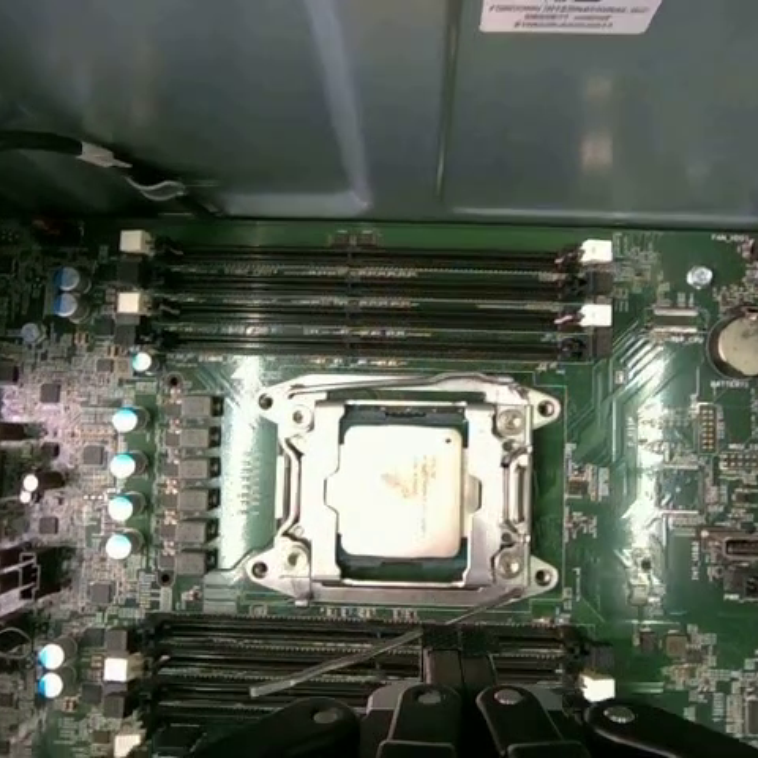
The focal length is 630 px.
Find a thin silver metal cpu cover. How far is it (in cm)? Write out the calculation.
Location: (512, 490)
Opposite edges: (388, 606), (391, 377)
Apparent span = sqrt((391 - 388)**2 + (606 - 377)**2) = 229 px
Real span ~ 7.6 cm
Distance from the camera = focal length * real span / apparent span = 630 * 7.6 / 229 = 20.9 cm
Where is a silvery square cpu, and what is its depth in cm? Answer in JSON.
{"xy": [398, 490], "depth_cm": 20.1}
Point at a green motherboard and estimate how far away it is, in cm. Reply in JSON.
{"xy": [665, 458], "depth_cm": 20.9}
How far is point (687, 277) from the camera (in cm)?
21.3
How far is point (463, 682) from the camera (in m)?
0.117
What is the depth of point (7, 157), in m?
0.169
